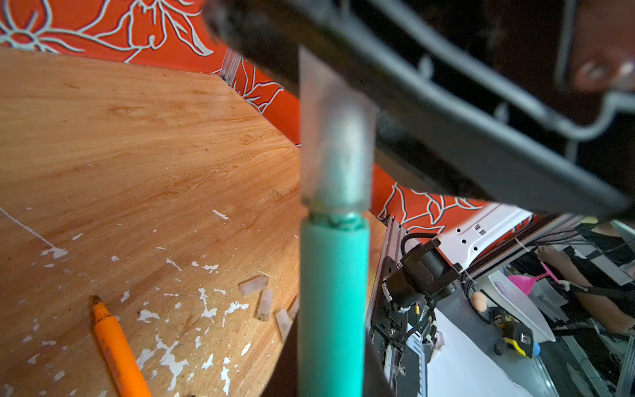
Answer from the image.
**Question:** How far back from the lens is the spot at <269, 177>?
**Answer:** It's 20.1 inches away.

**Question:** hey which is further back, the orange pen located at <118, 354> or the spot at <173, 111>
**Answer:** the spot at <173, 111>

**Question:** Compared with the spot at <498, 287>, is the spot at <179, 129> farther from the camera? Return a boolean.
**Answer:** False

